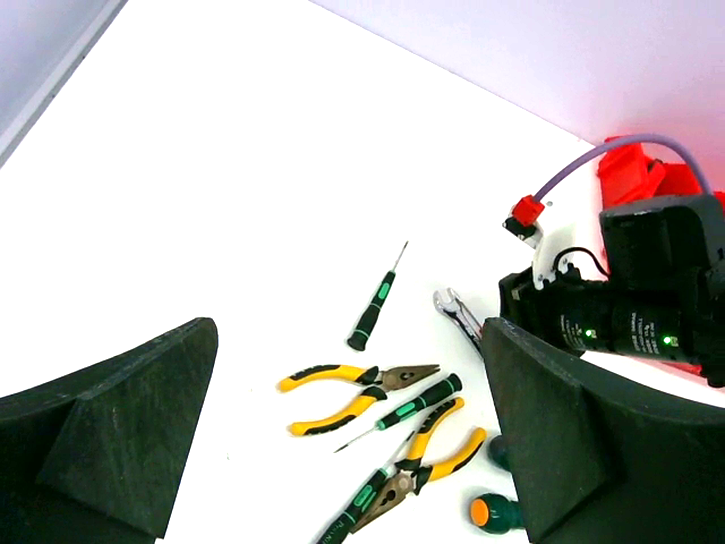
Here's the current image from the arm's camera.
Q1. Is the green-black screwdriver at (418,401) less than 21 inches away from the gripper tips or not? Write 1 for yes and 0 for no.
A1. 1

